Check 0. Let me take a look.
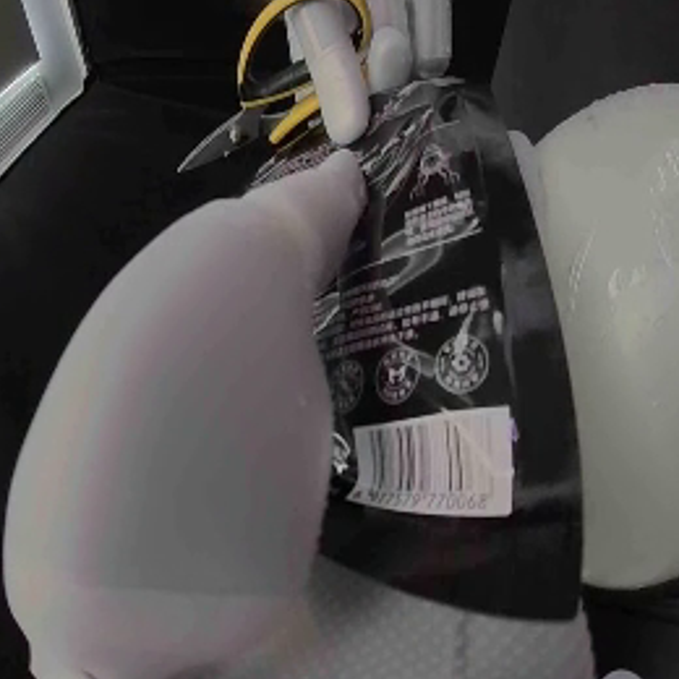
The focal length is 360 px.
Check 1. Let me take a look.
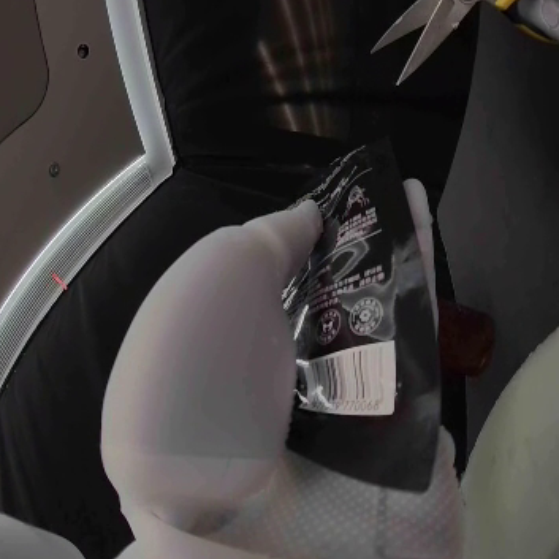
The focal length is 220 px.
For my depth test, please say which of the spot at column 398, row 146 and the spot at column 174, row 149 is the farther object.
The spot at column 174, row 149.
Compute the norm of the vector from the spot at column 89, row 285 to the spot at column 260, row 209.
Around 37.7 inches.
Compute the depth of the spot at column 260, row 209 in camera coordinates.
Around 39.5 inches.
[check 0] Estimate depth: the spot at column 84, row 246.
Around 30.2 inches.
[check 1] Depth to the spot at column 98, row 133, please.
Around 32.4 inches.
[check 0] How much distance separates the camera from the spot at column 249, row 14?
Around 37.0 inches.
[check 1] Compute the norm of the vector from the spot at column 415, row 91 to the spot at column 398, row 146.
Around 8.8 inches.
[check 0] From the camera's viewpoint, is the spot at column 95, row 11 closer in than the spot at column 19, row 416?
No.
